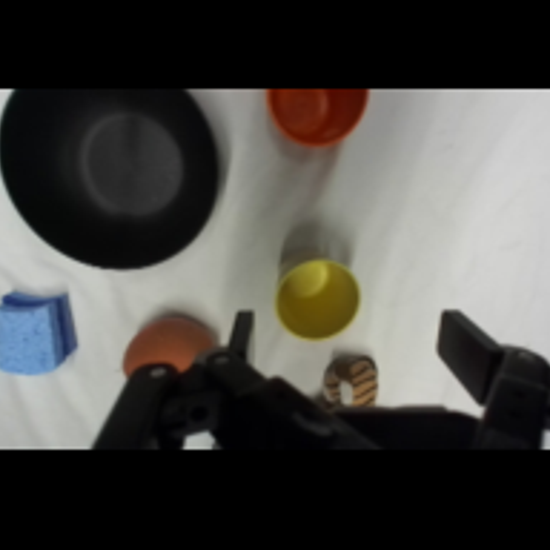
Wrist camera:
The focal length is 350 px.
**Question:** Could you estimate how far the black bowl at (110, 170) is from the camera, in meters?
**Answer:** 0.343 meters

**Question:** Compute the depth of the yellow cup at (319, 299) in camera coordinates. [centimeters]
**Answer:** 37.5 centimeters

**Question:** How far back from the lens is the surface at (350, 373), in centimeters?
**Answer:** 39.0 centimeters

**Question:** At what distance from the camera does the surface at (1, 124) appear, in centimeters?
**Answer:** 27.7 centimeters

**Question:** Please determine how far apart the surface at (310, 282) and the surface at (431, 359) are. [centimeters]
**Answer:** 19.0 centimeters

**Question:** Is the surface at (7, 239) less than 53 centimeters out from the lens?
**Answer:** yes

